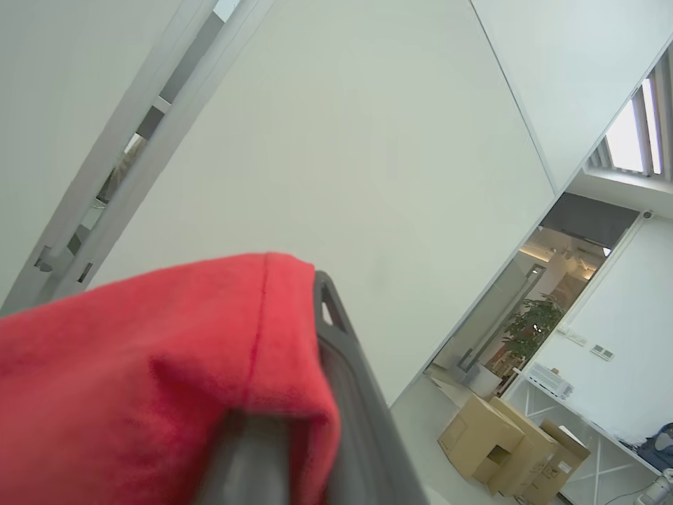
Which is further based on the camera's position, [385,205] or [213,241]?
[385,205]

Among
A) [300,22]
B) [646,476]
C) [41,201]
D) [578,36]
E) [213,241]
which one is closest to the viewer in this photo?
[41,201]

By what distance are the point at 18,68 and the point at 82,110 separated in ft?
0.25

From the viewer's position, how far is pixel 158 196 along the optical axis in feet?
1.68

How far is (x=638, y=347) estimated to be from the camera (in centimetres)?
270.0

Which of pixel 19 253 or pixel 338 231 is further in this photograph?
pixel 338 231

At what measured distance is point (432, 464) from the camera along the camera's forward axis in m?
2.02

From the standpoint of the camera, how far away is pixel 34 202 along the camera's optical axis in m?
0.43

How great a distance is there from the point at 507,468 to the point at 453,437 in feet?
1.11

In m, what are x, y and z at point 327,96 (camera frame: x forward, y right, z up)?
(0.580, -0.015, 0.253)

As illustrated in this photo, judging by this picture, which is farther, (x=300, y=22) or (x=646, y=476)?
(x=646, y=476)

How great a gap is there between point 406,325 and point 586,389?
2673 mm

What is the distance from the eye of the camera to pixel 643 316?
283.8 centimetres

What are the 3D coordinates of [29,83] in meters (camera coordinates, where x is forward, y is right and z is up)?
(0.384, -0.373, 0.209)

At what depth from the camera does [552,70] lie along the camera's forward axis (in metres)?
0.84

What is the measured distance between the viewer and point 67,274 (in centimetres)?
48.0

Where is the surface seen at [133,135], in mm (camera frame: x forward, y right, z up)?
(468, -286, 167)

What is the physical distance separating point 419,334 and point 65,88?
92.4 cm

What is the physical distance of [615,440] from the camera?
244.7 centimetres

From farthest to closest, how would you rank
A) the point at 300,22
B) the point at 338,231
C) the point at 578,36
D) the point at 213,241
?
1. the point at 578,36
2. the point at 338,231
3. the point at 213,241
4. the point at 300,22

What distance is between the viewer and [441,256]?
0.90 meters

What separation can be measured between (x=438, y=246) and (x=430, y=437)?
6.592ft

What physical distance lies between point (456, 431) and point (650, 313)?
1.89 metres
